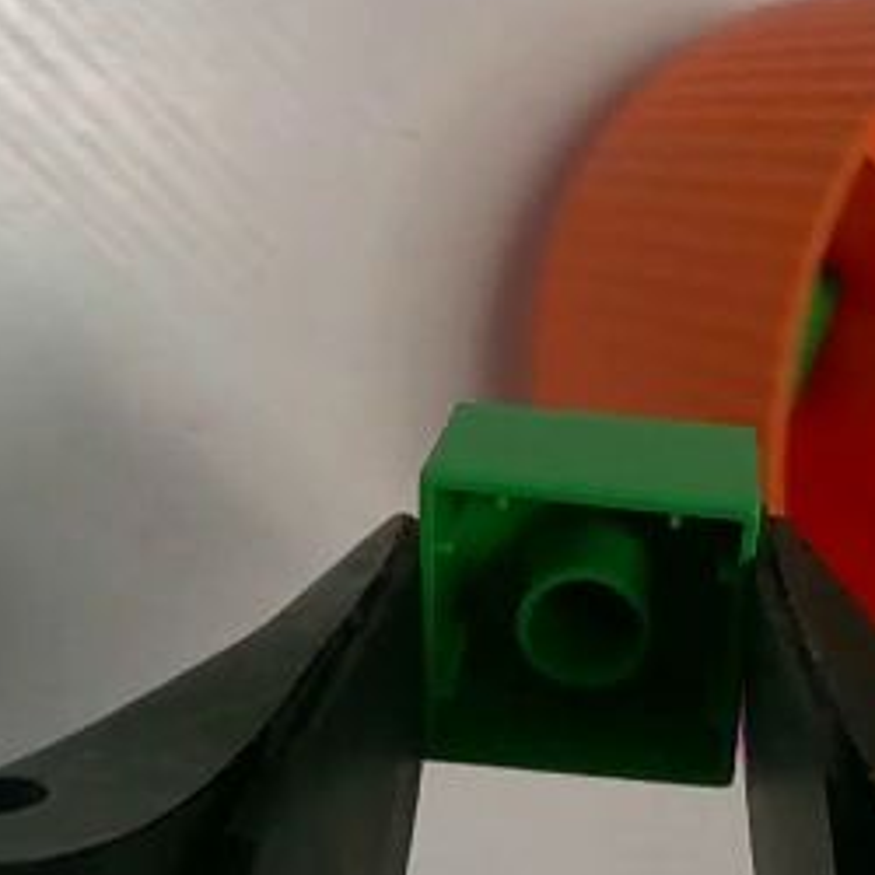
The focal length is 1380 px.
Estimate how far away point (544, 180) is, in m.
0.28
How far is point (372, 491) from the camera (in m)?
0.27
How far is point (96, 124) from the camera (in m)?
0.23
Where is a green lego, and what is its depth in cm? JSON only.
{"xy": [586, 537], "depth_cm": 13.5}
